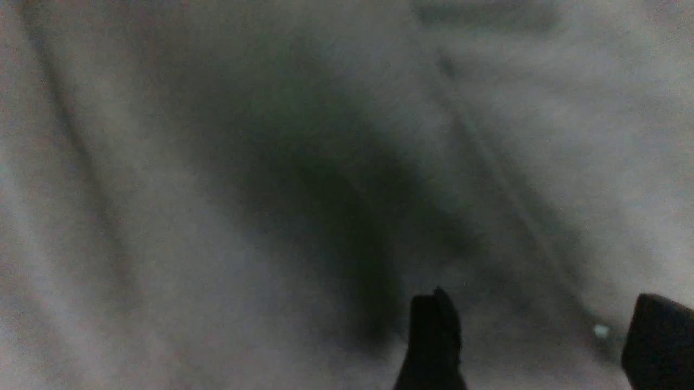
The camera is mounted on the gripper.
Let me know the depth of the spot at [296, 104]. 12.9 centimetres.
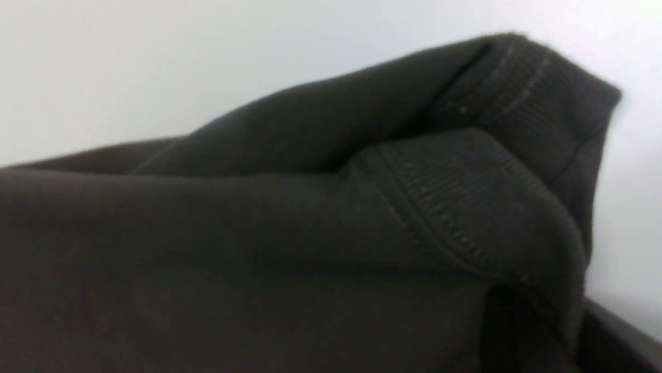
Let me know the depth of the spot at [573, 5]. 10.4 centimetres.
